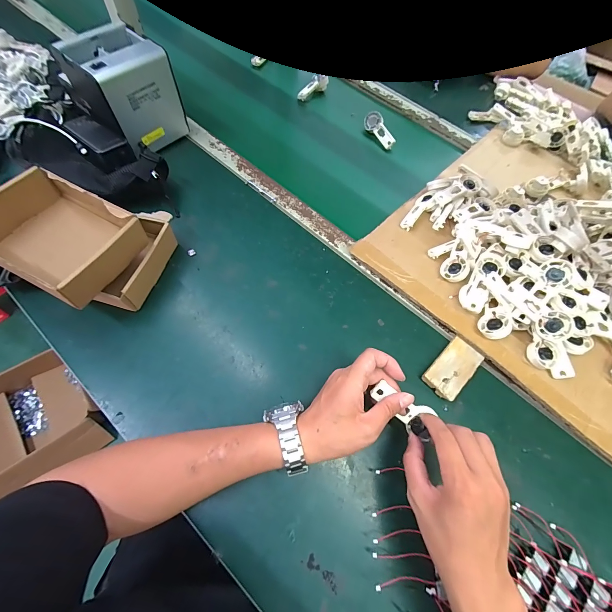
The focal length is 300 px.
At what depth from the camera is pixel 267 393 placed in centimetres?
40.4

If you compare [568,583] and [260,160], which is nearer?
[568,583]

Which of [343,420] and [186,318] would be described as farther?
[186,318]

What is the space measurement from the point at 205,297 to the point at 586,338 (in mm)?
549

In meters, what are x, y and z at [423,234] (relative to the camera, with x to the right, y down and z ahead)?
(0.206, -0.125, 0.526)

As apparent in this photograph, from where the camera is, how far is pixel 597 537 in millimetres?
358

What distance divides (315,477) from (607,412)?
16.16 inches

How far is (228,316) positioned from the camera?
0.447m

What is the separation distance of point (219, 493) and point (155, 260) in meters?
0.323

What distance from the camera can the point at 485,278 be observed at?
0.425 meters

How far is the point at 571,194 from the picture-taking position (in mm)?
602

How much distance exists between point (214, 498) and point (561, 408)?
454mm

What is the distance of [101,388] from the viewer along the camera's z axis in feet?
1.273

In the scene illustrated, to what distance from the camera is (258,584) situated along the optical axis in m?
0.319

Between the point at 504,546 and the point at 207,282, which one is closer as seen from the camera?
the point at 504,546

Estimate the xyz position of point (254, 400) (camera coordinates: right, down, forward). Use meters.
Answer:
(-0.069, 0.126, 0.401)

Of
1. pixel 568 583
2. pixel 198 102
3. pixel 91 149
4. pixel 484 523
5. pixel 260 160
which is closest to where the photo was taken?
pixel 484 523

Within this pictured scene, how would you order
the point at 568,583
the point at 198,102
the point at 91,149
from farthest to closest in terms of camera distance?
1. the point at 198,102
2. the point at 91,149
3. the point at 568,583

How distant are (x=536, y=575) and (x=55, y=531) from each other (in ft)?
1.531

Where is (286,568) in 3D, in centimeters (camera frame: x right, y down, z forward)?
(-2.2, 28.4, 32.5)

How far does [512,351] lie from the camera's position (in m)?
0.426

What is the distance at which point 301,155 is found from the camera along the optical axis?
650 mm

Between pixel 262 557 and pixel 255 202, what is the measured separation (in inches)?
20.19
